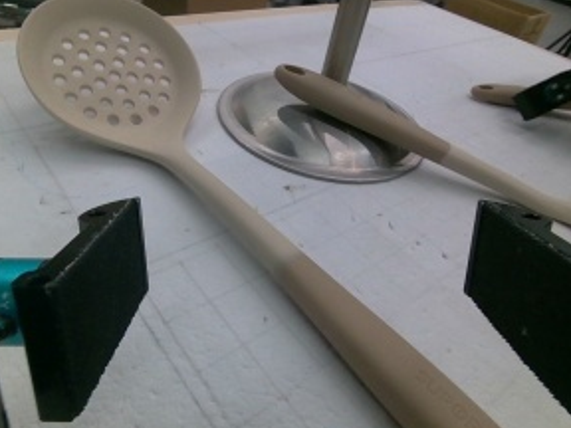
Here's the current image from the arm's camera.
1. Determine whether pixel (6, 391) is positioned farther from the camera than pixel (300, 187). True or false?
false
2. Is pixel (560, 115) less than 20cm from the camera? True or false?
false
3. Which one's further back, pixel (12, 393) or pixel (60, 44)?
pixel (60, 44)
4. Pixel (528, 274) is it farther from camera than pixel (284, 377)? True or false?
false
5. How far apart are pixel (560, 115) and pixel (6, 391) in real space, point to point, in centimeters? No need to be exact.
45cm
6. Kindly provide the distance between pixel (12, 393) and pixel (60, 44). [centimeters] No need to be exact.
20cm
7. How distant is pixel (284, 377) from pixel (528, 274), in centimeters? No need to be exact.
10cm
